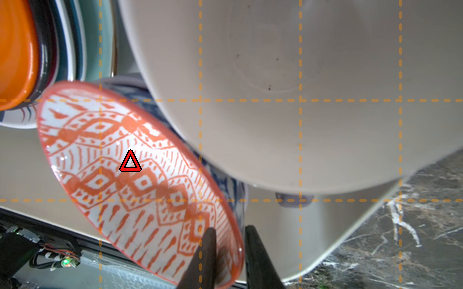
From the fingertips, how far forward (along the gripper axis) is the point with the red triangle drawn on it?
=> Approximately 1.7 inches
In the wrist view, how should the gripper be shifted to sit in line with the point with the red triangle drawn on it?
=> 3.0 inches left; 0.8 inches up
